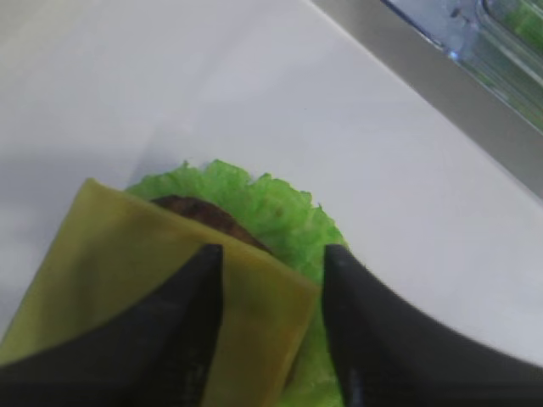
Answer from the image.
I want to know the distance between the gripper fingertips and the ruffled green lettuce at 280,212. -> 4.5 cm.
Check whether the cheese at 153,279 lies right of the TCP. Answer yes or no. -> No.
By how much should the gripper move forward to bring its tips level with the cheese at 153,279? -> 1.6 cm.
